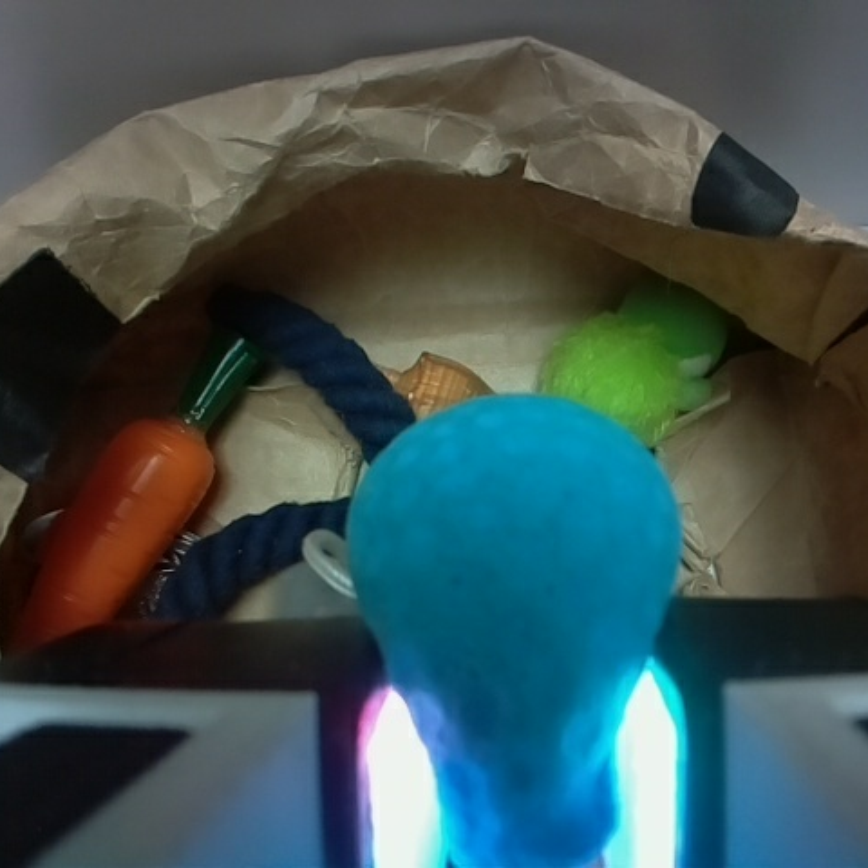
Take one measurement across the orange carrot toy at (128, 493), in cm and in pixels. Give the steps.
True size ~ 2.9 cm
Opposite edges: (93, 470), (180, 529)
Apparent size = sqrt((180 - 93)**2 + (529 - 470)**2) = 105 px
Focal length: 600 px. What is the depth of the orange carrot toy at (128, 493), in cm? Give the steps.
Distance = focal length * true size / apparent size = 600 * 2.9 / 105 = 16.6 cm
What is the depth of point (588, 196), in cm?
13.4
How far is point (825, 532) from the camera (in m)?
0.20
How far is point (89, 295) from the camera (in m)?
0.11
